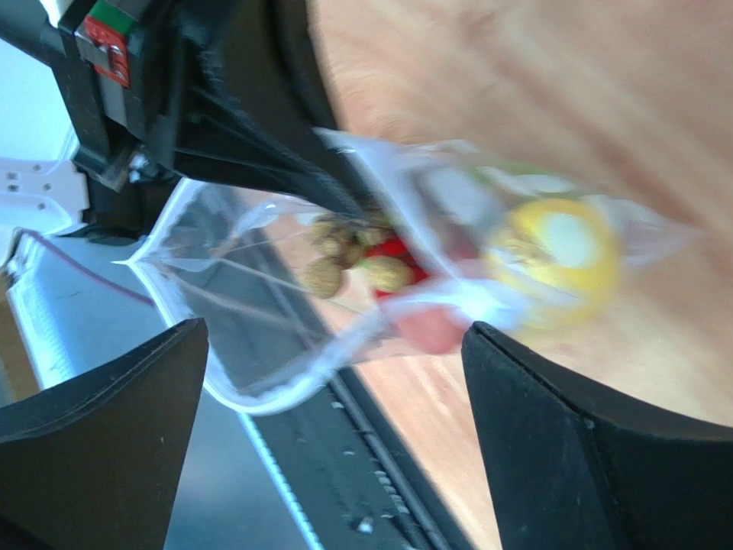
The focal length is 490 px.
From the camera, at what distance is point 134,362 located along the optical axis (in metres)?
0.103

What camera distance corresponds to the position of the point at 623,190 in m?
0.323

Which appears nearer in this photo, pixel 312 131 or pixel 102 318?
pixel 312 131

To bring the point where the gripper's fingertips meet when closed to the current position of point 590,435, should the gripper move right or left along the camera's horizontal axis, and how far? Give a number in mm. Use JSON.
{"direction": "right", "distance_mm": 44}

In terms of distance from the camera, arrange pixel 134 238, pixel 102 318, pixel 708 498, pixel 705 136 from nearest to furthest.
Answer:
pixel 708 498 → pixel 705 136 → pixel 134 238 → pixel 102 318

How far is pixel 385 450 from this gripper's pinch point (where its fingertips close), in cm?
32.6

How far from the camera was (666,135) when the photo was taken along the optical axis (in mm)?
307

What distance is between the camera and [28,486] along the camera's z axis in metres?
0.062

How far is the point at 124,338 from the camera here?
69.4 centimetres

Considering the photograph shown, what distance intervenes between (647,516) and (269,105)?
0.127m

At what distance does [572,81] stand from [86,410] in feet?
1.147

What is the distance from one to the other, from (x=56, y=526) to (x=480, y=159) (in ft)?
1.165

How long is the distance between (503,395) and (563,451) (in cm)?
2.9

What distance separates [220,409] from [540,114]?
45.3 cm

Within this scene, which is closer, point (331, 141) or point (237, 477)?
point (331, 141)

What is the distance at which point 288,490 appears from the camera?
0.509 metres

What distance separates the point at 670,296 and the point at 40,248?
0.949 m

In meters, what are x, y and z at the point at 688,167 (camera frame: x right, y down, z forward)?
(0.190, -0.064, 0.302)

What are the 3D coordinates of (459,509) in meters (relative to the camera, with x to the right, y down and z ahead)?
(0.074, 0.190, 0.403)

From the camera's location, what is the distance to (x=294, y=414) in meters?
0.497

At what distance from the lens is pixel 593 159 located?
0.331m

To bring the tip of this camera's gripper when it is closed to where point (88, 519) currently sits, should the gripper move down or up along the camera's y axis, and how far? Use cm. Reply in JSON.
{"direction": "down", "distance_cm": 2.4}

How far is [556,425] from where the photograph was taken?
8.8 centimetres

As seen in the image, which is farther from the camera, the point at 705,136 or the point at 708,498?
the point at 705,136

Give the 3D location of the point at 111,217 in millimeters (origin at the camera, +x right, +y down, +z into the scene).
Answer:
(-254, -57, 472)

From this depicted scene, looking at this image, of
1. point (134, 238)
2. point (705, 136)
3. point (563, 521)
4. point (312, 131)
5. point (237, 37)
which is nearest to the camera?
point (563, 521)

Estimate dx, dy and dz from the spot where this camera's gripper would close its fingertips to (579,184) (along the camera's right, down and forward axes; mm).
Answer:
(152, -77, 187)
